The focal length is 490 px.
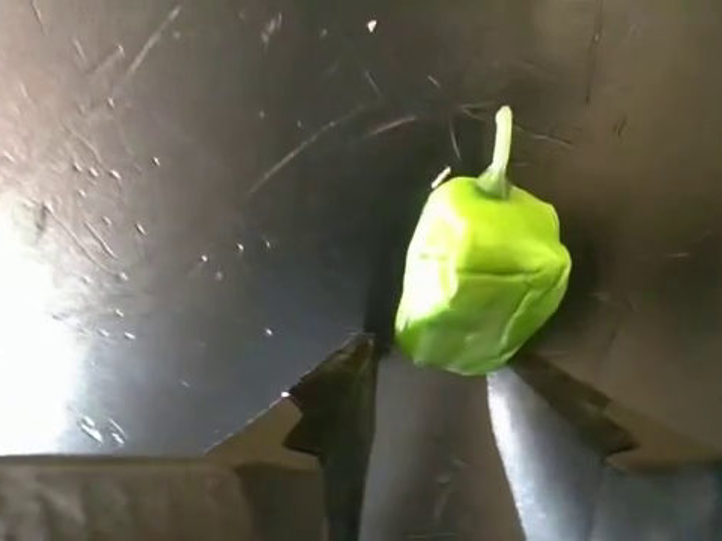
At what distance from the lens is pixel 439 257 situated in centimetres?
8.0

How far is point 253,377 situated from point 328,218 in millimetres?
47

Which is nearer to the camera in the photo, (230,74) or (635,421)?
(635,421)

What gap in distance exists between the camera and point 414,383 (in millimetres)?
117

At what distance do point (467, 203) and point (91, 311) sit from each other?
10.2cm

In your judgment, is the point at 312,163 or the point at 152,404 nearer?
the point at 312,163

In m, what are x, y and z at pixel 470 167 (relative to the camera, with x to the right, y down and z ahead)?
(0.022, -0.021, 0.098)

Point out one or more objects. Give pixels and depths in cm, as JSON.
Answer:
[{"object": "small toy pepper", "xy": [482, 281], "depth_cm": 7.7}]

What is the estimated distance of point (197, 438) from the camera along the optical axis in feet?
0.443

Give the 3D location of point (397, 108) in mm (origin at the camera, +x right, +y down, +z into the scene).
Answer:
(8, -32, 98)

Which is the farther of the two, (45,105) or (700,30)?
(45,105)

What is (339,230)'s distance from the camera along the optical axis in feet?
0.355

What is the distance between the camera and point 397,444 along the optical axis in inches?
4.85

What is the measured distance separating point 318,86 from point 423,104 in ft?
0.071

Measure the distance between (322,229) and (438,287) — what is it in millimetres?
38

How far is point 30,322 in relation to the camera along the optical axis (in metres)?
0.134

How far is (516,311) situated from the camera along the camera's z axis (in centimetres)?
8.0

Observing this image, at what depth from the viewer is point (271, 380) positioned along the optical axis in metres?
0.124
